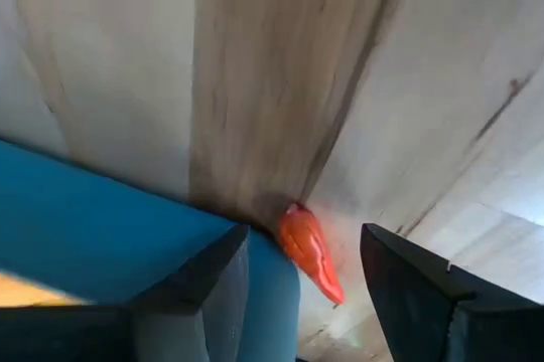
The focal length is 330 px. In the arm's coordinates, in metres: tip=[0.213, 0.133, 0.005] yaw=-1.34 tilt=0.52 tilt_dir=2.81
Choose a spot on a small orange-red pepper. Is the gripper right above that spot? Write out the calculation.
Small orange-red pepper: at (309, 250)
Where the gripper would land: (317, 219)
Gap right in the picture ≈ 0.000 m
Gap up in the picture ≈ -0.011 m
Picture right, in the arm's axes = (cos(yaw), sin(yaw)) = (cos(-1.34), sin(-1.34)) = (0.229, -0.973)
Picture up, in the arm's axes = (-sin(yaw), cos(yaw)) = (0.973, 0.229)
Move = gap right × picture right + gap up × picture up = 0.000 × (0.229, -0.973) + (-0.011) × (0.973, 0.229) = (-0.011, -0.003) m
Goal = tip + move = (0.213, 0.133) + (-0.011, -0.003) = (0.202, 0.130) m
Length of the move = √((-0.011)² + (-0.003)²) = 0.011 m
Lined up (within 0.02 m)? 0.011 < 0.02, so yes
